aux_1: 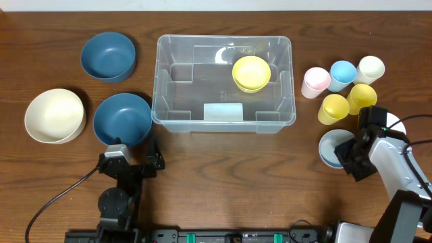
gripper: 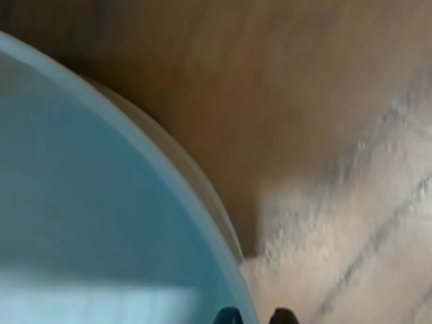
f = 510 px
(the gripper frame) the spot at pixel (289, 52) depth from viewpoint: 9.6 centimeters
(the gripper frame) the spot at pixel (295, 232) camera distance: 10.9 centimeters
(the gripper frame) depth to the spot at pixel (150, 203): 10.2 centimeters
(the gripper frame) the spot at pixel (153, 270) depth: 10.6 centimeters
